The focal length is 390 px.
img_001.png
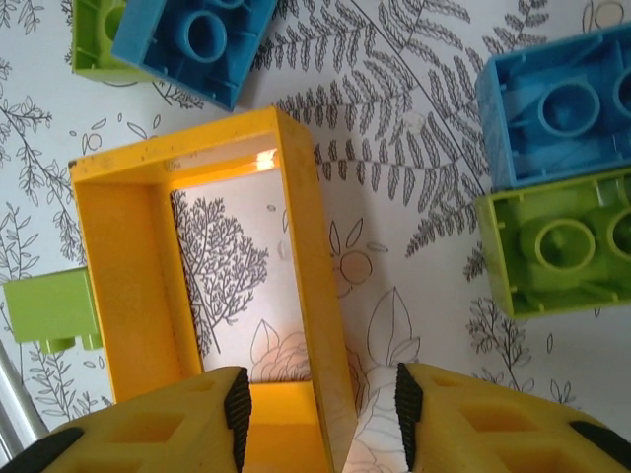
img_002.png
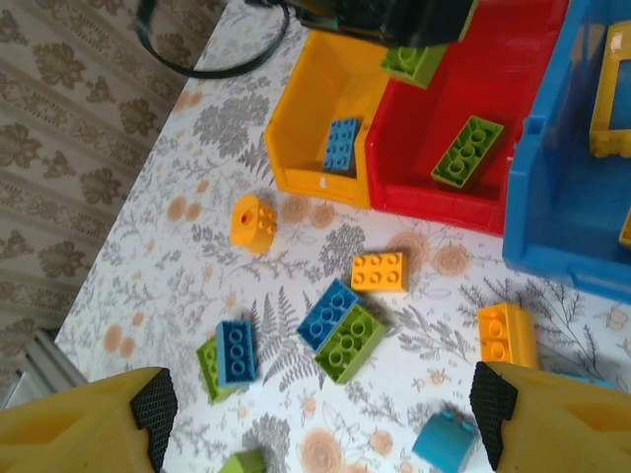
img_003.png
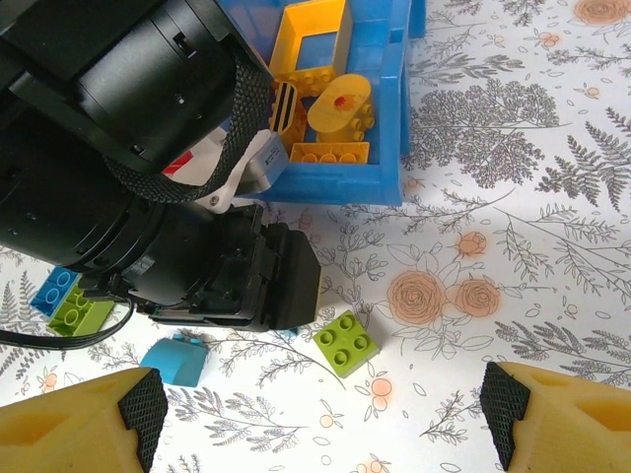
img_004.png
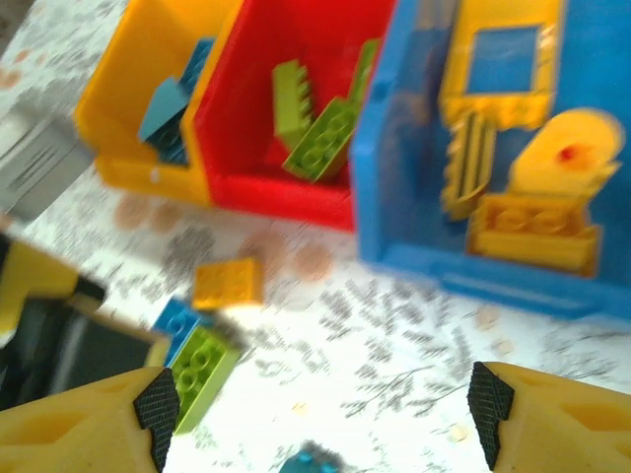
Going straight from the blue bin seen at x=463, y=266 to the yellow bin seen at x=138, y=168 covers 25.4 cm.
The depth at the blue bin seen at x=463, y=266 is 19.1 cm.
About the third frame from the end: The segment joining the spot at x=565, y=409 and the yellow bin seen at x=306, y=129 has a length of 39.5 cm.
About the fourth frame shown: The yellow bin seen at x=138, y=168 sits 30.5 cm from the camera.
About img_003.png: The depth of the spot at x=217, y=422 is 27.0 cm.
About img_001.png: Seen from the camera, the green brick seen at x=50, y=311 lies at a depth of 11.2 cm.
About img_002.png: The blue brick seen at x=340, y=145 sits 40.5 cm from the camera.
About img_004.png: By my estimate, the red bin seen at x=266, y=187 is 25.7 cm from the camera.
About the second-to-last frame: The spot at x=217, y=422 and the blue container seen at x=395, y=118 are 23.6 cm apart.
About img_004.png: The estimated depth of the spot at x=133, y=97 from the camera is 33.4 cm.
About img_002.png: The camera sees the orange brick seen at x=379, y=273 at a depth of 34.0 cm.
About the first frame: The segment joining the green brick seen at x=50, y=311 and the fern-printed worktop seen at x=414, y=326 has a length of 11.0 cm.
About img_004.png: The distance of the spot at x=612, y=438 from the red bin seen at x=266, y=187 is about 22.3 cm.
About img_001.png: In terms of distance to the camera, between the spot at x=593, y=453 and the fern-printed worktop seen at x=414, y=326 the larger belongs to the fern-printed worktop seen at x=414, y=326.
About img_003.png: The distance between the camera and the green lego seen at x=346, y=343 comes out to 25.1 cm.
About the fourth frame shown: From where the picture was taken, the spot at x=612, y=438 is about 5.9 cm away.
